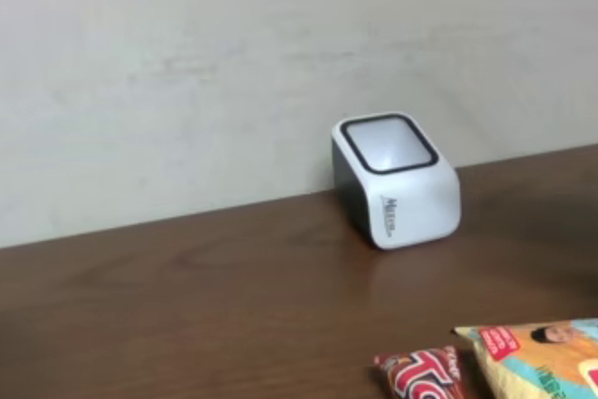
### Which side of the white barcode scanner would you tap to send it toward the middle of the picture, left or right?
right

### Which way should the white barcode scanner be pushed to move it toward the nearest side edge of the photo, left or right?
right

